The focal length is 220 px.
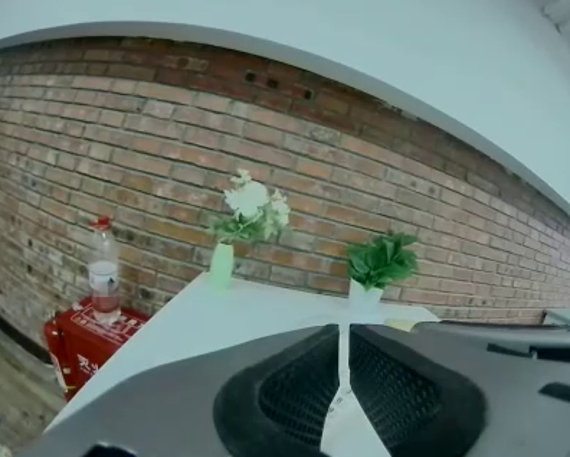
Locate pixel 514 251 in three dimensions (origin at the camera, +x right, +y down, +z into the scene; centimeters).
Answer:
(113.7, 13.8, 71.0)

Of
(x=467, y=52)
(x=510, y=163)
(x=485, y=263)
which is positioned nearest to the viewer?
(x=467, y=52)

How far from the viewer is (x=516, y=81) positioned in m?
0.474

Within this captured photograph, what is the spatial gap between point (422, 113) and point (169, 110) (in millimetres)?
837

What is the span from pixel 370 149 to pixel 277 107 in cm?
33.9

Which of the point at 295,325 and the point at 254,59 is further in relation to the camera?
the point at 254,59

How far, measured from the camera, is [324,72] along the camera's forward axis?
569 millimetres

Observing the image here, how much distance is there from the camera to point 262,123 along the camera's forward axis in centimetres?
65.5

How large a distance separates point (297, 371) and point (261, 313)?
1.569 feet

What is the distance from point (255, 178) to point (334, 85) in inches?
16.09

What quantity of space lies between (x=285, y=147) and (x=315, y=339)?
0.646 metres

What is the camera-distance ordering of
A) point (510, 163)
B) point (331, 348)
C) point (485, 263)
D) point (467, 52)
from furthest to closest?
1. point (485, 263)
2. point (510, 163)
3. point (467, 52)
4. point (331, 348)

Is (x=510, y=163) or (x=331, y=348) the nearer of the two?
(x=331, y=348)

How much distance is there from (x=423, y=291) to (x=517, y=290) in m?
0.706

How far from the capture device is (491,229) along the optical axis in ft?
2.280

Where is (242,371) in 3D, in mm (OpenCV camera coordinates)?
(-17, 49, 71)

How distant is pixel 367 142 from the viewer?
65.9 cm

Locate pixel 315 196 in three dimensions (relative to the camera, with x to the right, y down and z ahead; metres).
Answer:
(0.096, -0.101, 0.681)

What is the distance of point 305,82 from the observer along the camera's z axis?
2.087 ft

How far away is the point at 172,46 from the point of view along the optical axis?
24.40 inches

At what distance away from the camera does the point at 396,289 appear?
0.717 m

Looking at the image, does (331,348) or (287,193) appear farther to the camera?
(287,193)

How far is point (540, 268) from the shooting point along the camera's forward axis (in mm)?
726
